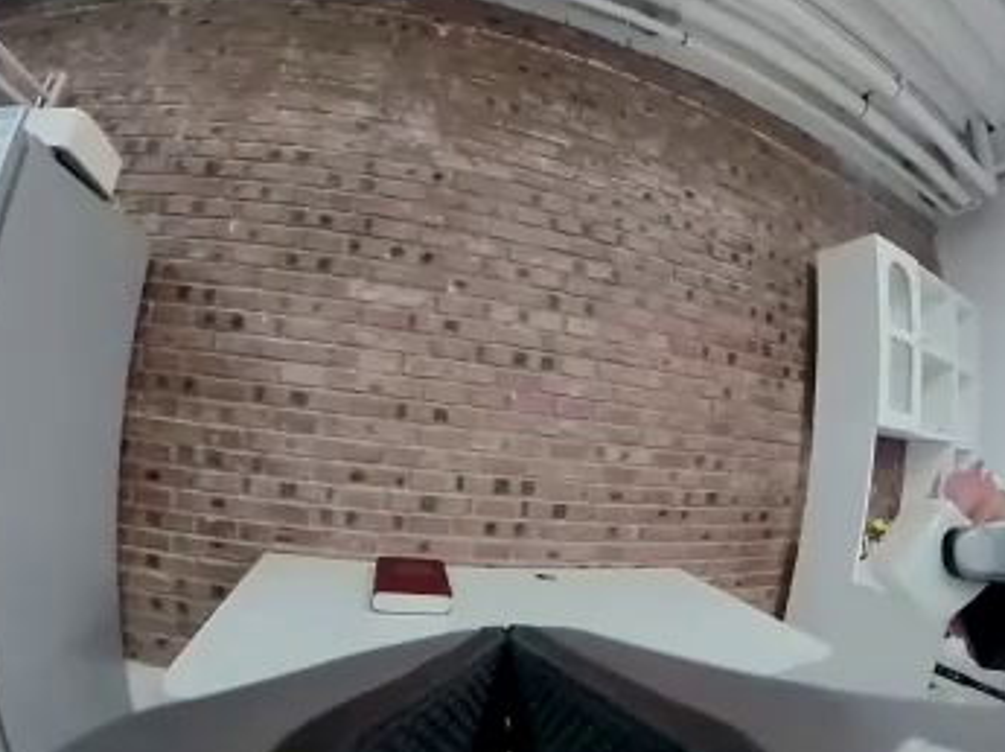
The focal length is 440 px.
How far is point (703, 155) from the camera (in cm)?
141.6
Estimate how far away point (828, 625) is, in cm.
126.8
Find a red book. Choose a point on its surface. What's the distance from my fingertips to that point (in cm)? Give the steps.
Where the fingertips would meet: pixel (545, 620), depth ~ 11.0 cm
Red book: pixel (412, 587), depth ~ 86.7 cm
Ahead = object depth - fingertip depth = 86.7 - 11.0 = 75.7 cm
Right of the fingertips ~ -22.1 cm
Down from the fingertips ~ 29.8 cm
Straight-line distance = sqrt(ahead**2 + right**2 + down**2) = sqrt(75.7**2 + (-22.1)**2 + 29.8**2) = 84.3 cm
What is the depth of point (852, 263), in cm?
135.9
